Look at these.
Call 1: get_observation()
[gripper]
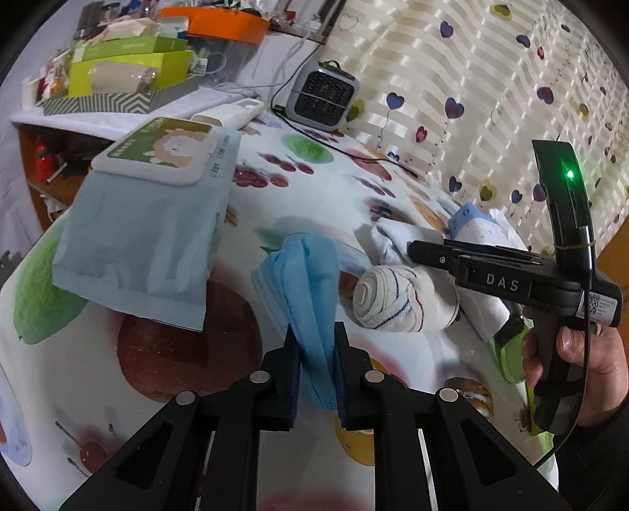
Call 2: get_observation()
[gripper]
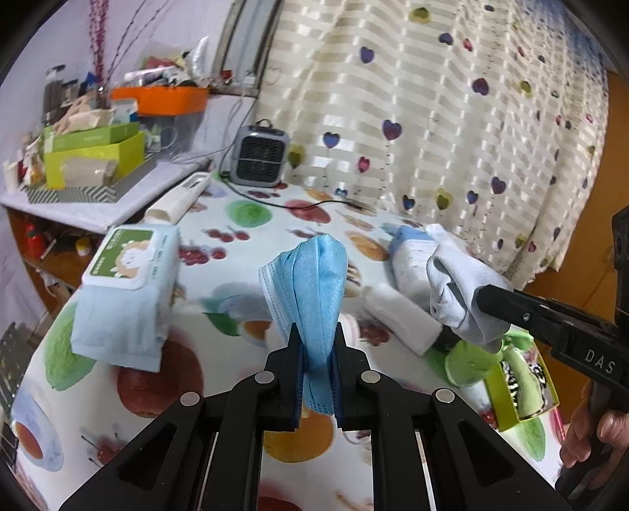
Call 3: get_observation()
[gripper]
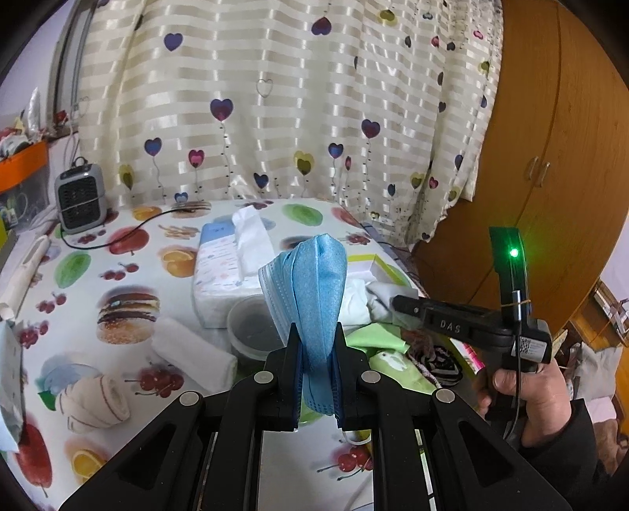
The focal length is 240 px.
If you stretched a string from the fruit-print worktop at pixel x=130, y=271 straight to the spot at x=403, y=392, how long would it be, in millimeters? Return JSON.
{"value_mm": 380}
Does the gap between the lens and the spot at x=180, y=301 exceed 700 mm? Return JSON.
{"value": false}
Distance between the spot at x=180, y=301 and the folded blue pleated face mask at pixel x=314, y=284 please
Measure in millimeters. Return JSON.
{"value_mm": 251}
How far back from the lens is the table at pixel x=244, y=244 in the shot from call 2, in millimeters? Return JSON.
{"value_mm": 337}
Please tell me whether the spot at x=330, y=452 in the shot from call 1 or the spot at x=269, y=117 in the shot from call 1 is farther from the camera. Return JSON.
{"value": "spot at x=269, y=117 in the shot from call 1"}
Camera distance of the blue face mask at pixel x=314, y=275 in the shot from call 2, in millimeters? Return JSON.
{"value_mm": 98}
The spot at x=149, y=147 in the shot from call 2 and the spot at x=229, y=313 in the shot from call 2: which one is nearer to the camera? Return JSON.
{"value": "spot at x=229, y=313 in the shot from call 2"}
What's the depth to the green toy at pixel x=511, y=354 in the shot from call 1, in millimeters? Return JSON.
{"value_mm": 193}
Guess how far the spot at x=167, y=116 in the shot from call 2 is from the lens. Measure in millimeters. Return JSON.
{"value_mm": 462}
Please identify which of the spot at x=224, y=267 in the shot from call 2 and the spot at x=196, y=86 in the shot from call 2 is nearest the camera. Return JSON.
{"value": "spot at x=224, y=267 in the shot from call 2"}
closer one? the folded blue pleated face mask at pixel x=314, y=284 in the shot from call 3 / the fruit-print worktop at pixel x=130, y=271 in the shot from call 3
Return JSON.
{"value": "folded blue pleated face mask"}
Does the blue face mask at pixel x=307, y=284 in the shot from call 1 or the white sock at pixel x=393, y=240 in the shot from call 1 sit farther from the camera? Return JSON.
{"value": "white sock"}
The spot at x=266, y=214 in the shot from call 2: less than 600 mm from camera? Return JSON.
{"value": true}
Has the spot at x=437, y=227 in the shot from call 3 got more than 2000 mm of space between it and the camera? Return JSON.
{"value": false}
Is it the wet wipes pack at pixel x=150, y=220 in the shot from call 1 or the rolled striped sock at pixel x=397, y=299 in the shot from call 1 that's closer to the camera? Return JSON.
{"value": "wet wipes pack"}
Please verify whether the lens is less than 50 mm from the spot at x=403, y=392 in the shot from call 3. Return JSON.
{"value": false}
